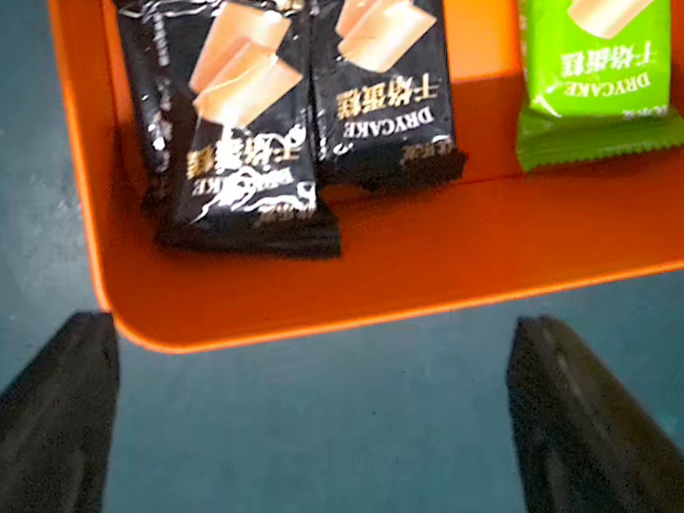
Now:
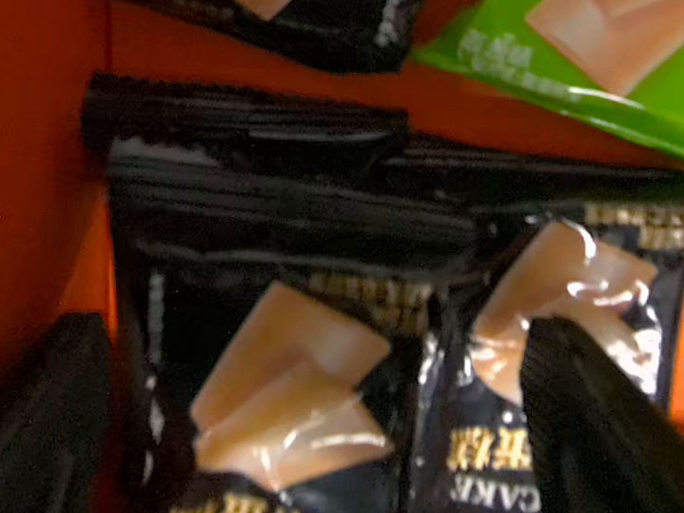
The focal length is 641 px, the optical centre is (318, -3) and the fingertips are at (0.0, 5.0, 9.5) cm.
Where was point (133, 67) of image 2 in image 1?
out of view
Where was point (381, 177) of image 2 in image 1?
out of view
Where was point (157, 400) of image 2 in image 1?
[165, 107]
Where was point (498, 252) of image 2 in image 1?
out of view
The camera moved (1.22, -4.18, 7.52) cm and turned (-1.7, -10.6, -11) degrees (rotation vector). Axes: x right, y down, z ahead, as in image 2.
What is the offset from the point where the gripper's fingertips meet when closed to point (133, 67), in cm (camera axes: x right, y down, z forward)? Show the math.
Same point in image 1: out of view, so can't triangulate
Estimated depth ≈ 11.3 cm
Right of the camera = (x − centre x) × depth ÷ focal length = (133 − 318) × 11.3 ÷ 641 = -3.3 cm
Down from the camera = (y − centre y) × depth ÷ focal length = (67 − (-3)) × 11.3 ÷ 641 = 1.2 cm
Offset = (right, down, depth) − fingertips = (-3.3, 1.2, 11.3) − (0.0, 5.0, 9.5) = (-3.3, -3.8, 1.8) cm
Is that point where the fingertips would close? no
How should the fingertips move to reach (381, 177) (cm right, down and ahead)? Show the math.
Same point in image 1: out of view, so can't triangulate
Estimated depth ≈ 10.1 cm
Right of the camera = (x − centre x) × depth ÷ focal length = (381 − 318) × 10.1 ÷ 641 = 1.0 cm
Down from the camera = (y − centre y) × depth ÷ focal length = (177 − (-3)) × 10.1 ÷ 641 = 2.8 cm
Offset = (right, down, depth) − fingertips = (1.0, 2.8, 10.1) − (0.0, 5.0, 9.5) = (1.0, -2.2, 0.6) cm
Is that point where the fingertips would close? no
